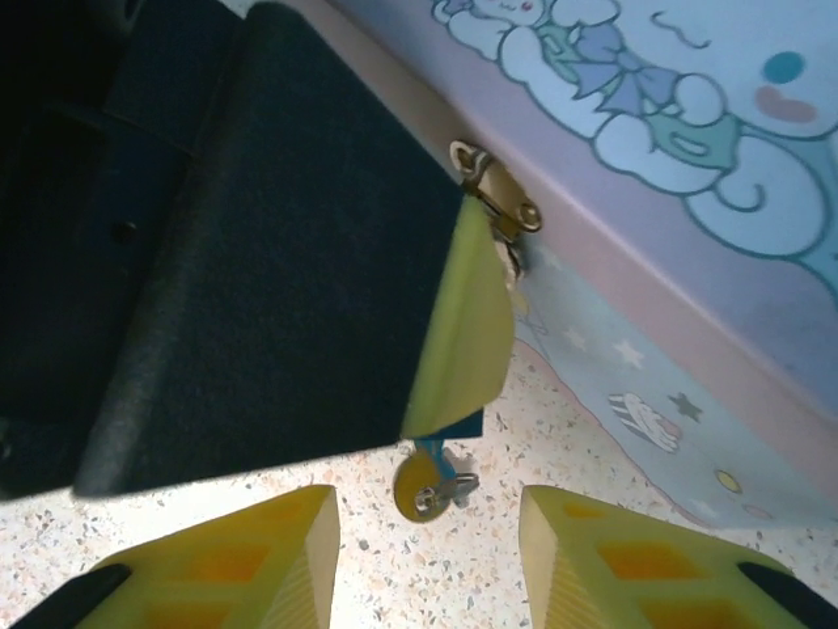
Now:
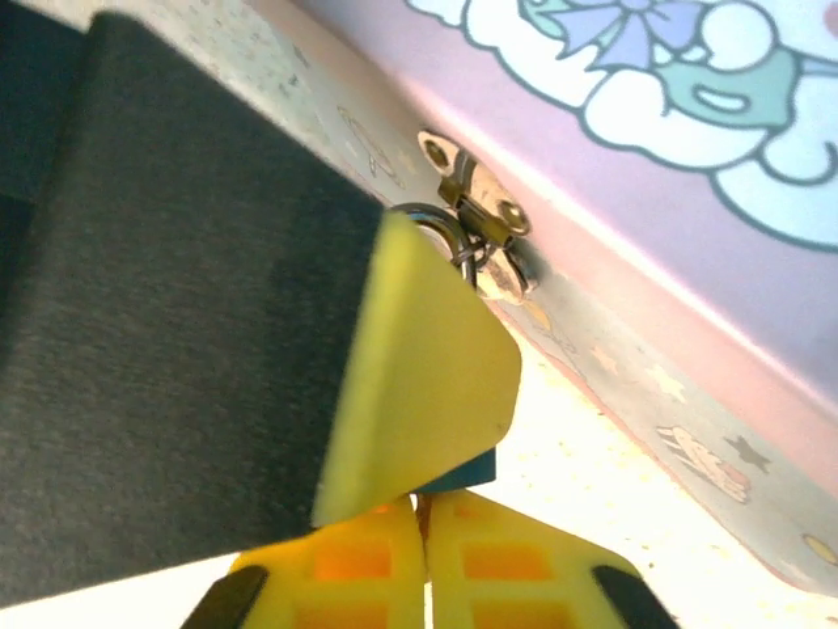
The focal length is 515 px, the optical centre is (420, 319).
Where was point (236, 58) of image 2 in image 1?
hidden
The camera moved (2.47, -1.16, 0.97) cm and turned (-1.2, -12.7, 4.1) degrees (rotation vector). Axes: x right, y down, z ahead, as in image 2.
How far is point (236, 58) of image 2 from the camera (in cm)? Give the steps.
Same point in image 1: hidden, so can't triangulate
Estimated depth: about 21.6 cm
